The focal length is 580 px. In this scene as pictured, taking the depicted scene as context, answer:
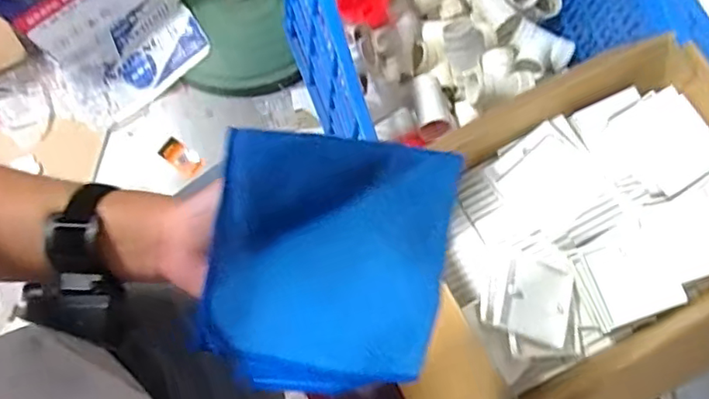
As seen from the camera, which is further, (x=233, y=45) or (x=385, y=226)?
(x=233, y=45)

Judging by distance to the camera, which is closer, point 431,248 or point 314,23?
point 431,248

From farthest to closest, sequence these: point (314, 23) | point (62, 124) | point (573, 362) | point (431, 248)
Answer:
point (62, 124) → point (314, 23) → point (573, 362) → point (431, 248)

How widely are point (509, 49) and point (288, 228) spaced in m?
0.791

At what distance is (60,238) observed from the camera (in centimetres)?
36.5

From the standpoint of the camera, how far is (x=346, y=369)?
1.116 ft

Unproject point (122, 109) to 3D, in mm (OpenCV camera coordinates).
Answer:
(-491, -186, 1227)

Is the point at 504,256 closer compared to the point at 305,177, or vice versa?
the point at 305,177

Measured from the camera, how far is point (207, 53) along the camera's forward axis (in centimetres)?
126.6

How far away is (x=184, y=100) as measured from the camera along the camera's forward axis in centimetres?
126.6

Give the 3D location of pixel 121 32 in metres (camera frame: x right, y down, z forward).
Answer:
(-0.495, -0.346, 1.248)

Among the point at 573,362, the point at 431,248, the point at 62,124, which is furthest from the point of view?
the point at 62,124

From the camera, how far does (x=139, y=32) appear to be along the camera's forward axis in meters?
1.244

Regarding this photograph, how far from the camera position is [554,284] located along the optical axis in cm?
62.5

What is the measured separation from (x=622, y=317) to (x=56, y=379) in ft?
1.743

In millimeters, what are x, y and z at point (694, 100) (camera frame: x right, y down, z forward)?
(362, -102, 655)

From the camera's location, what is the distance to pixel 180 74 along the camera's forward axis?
126.1 cm

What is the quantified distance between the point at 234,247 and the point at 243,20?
1.000 metres

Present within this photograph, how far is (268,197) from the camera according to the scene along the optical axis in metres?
0.358

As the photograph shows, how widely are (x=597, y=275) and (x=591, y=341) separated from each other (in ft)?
0.243

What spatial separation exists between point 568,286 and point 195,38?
3.113 ft

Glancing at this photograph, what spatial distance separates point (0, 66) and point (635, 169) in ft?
3.888

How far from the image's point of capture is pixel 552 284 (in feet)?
2.052
